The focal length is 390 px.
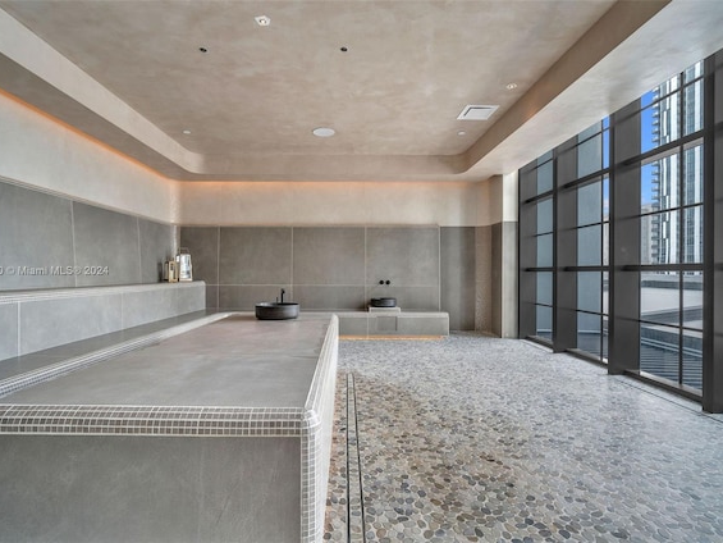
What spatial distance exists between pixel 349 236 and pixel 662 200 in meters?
4.81

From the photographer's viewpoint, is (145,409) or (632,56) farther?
(632,56)

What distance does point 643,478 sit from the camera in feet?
7.34

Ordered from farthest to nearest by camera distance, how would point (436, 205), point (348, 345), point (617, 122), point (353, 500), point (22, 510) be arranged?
point (436, 205), point (348, 345), point (617, 122), point (353, 500), point (22, 510)

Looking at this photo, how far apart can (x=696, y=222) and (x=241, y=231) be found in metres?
6.69

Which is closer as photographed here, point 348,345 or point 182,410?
point 182,410

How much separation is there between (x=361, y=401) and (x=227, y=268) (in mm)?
4679

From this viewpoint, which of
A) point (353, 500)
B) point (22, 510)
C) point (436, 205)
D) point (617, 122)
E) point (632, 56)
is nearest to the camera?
point (22, 510)

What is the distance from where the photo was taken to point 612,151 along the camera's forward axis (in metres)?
4.58

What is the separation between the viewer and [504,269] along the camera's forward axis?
22.7 feet

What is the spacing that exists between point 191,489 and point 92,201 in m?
4.84

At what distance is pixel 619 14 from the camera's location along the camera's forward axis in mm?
2888

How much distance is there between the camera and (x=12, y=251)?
3590 millimetres

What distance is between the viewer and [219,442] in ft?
3.99

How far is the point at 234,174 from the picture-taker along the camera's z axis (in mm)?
6741

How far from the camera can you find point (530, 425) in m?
2.98

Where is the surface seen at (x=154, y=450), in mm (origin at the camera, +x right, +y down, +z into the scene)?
(-653, 562, 1214)

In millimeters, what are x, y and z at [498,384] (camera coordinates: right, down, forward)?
(1416, 1175, 4070)

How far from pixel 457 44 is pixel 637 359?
3.94 m

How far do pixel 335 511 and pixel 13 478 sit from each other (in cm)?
130

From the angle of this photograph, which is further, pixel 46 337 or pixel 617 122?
pixel 617 122

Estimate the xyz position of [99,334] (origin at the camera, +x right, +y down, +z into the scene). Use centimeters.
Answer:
(-273, 66, 400)

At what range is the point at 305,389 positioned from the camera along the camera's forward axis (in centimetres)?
142
